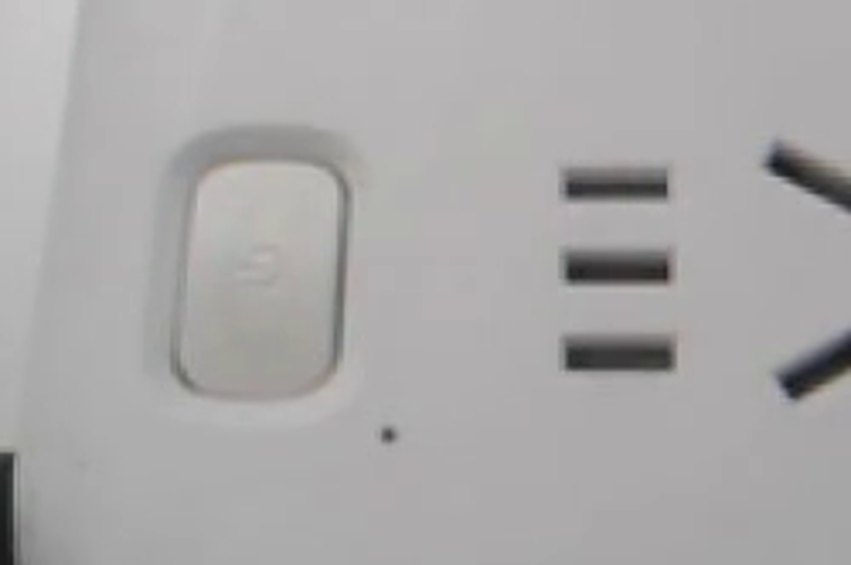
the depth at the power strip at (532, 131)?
112 millimetres.
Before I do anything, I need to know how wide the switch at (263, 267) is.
10 millimetres.
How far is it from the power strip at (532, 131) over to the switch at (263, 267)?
20 millimetres.
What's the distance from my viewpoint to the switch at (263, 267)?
109 millimetres.
